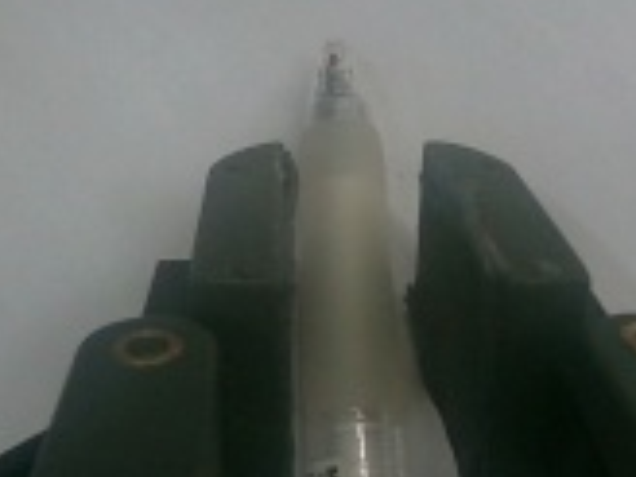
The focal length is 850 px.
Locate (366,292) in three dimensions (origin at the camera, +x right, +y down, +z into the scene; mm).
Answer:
(5, 6, 88)

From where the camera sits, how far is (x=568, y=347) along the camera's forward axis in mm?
73

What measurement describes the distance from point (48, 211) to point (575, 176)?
7.3 centimetres

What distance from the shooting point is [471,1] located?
0.436ft

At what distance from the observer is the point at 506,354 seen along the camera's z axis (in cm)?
7.3

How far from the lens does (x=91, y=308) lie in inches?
4.25

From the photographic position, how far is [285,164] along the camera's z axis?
94 millimetres

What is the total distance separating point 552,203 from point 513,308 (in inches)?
1.94

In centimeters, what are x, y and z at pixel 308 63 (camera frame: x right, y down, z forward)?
(-0.1, -2.6, 12.6)

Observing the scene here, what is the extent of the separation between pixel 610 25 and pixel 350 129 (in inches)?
2.31

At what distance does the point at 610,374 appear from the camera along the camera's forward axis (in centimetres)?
6.7

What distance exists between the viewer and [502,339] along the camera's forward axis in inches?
2.85

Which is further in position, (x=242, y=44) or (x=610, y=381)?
(x=242, y=44)

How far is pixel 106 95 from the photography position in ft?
0.40

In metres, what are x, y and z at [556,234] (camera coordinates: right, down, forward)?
(0.022, 0.000, 0.078)

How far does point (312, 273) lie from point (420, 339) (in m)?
0.01

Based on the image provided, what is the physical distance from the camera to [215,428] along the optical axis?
6.2 cm

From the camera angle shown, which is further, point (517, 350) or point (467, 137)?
point (467, 137)

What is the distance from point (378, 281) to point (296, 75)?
1.85 inches

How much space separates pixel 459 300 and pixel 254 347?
20 millimetres

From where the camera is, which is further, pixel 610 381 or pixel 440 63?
pixel 440 63
